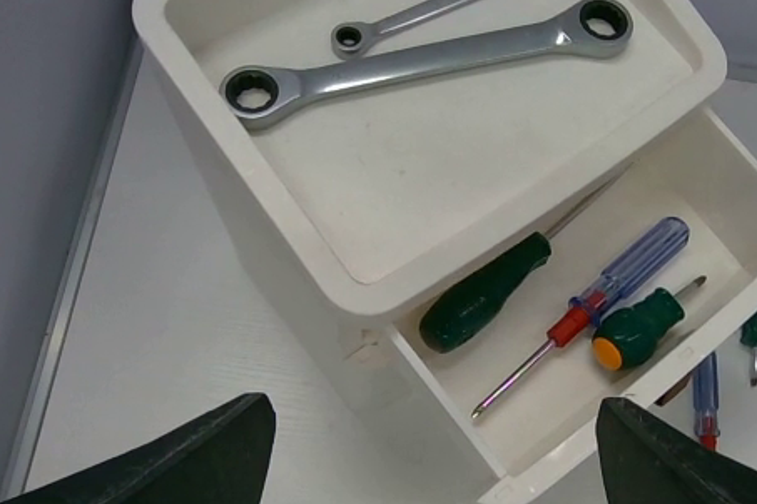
Q: can u tell if the white box at (371,199) is left or right of gripper
A: Left for the white box at (371,199).
Q: What advance is still needed to bring the fingertips level with the long green screwdriver at (472,302)? Report lengths in inches. Round it.
A: Close to 7 inches.
Q: Do we move right or left to line up with the larger wrench at (263,94)?
A: Left, no doubt.
Q: is the long green screwdriver at (472,302) left of the jaws
Return a boolean.
A: False
